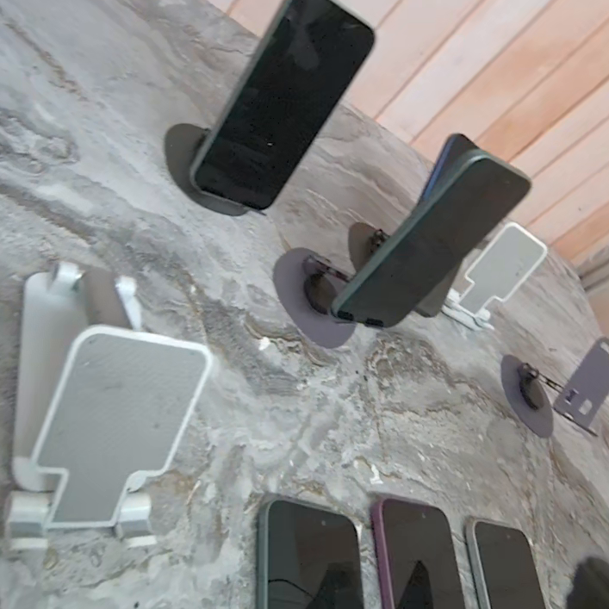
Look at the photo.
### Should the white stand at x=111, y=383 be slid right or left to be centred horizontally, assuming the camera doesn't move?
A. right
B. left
A

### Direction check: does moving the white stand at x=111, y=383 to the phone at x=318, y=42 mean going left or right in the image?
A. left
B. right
B

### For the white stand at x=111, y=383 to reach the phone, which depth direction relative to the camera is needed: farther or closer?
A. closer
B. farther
B

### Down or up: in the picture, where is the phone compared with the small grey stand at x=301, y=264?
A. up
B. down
A

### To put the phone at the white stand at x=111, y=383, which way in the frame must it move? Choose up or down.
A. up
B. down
B

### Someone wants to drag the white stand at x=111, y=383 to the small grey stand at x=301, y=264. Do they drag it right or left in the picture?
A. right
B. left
A

